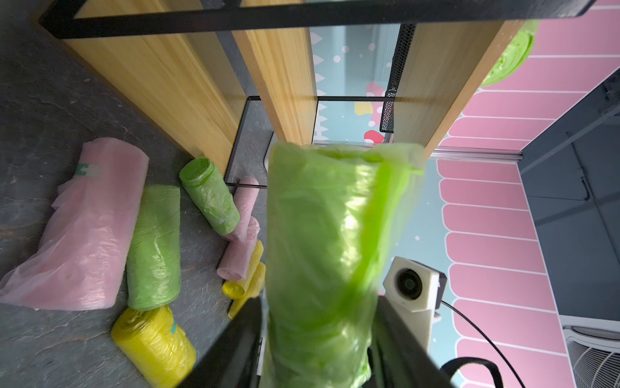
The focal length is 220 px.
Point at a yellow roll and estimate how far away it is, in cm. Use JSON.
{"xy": [147, 334], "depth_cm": 24.0}
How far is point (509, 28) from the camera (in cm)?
12.7
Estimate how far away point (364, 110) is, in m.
0.802
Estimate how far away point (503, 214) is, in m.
0.796
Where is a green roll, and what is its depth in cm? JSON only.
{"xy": [205, 186], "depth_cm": 32.5}
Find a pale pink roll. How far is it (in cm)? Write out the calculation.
Location: (235, 260)
Edge pixels: (229, 244), (251, 253)
Apparent span = √((251 - 229)² + (253 - 244)²) = 24 px
Physical span ≈ 5.0 cm
Distance = focal length · physical span / apparent span = 220 · 5.0 / 24 = 45.8 cm
